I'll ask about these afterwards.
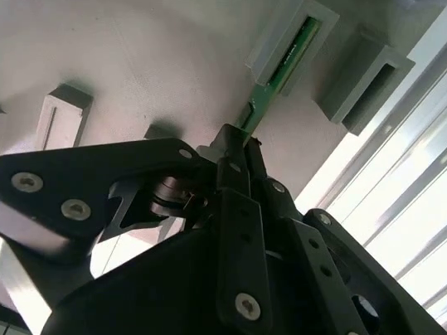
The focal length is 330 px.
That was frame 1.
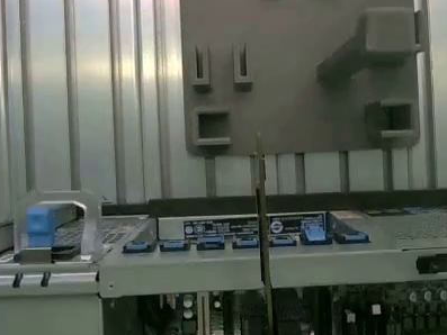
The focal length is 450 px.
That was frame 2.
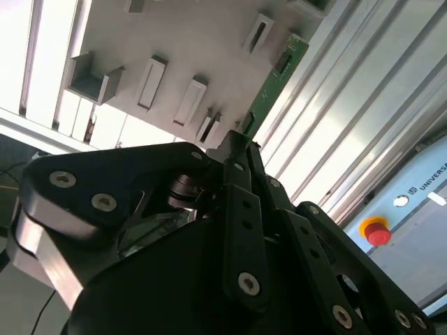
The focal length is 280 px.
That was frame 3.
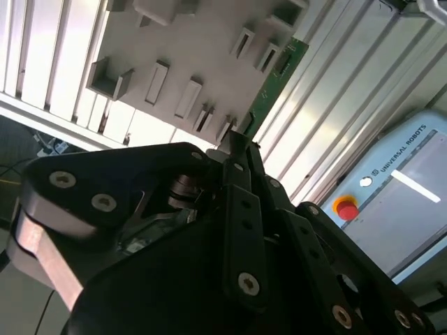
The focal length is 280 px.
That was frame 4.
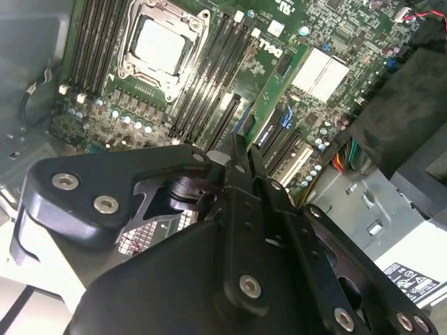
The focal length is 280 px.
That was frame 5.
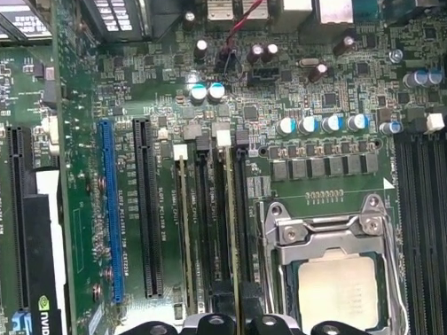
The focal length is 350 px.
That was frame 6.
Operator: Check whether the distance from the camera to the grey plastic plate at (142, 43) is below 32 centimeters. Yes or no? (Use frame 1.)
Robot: yes
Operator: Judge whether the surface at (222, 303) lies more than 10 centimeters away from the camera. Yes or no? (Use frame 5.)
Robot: no
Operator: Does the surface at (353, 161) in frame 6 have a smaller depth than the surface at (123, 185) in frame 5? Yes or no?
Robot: no
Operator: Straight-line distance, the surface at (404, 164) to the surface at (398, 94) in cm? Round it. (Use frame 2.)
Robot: 6
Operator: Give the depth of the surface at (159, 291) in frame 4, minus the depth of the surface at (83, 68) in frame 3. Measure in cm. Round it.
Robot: -22
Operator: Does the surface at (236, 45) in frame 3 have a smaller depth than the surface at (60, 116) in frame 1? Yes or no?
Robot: no
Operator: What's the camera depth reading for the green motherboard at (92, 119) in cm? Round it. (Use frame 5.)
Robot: 33
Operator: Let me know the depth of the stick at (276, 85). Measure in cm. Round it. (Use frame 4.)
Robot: 16
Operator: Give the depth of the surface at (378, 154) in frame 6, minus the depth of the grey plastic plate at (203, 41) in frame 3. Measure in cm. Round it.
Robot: -8
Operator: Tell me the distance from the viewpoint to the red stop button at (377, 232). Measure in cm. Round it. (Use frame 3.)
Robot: 34
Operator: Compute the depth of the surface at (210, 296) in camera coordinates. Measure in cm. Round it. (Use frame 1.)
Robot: 7
